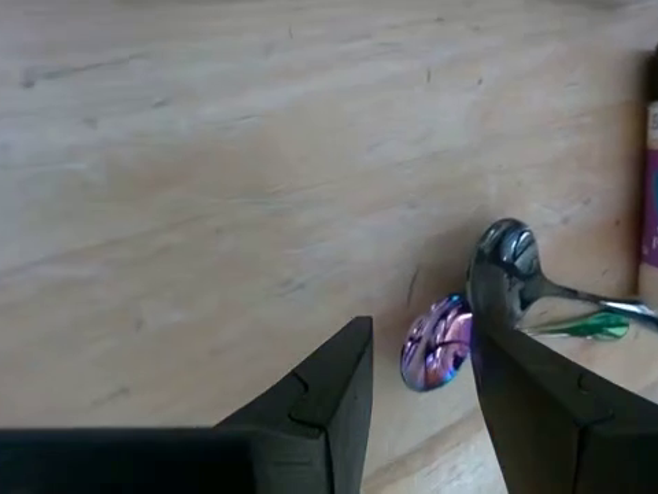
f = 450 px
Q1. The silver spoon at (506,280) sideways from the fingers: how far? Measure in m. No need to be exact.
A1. 0.03 to the right

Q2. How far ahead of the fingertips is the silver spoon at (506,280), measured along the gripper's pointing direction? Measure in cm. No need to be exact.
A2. 3

